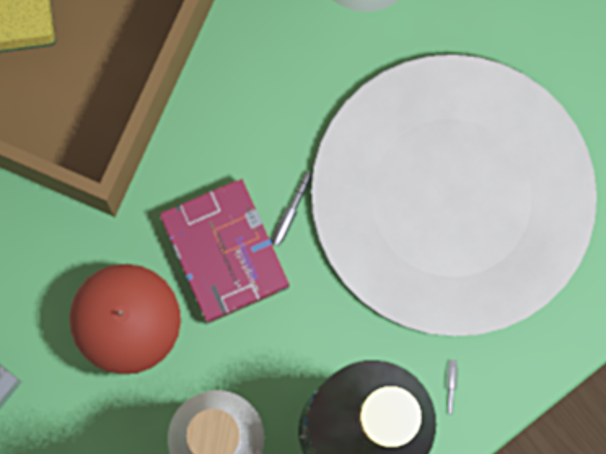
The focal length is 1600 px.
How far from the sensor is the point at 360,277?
3.707ft

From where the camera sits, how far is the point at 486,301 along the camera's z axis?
3.722 feet

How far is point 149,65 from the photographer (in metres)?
1.16

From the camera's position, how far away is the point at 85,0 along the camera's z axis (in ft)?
3.83

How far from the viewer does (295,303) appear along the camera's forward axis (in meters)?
1.14

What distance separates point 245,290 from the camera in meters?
1.11

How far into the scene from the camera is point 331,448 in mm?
924

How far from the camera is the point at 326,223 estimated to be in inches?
44.62

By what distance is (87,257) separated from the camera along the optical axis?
1141 mm
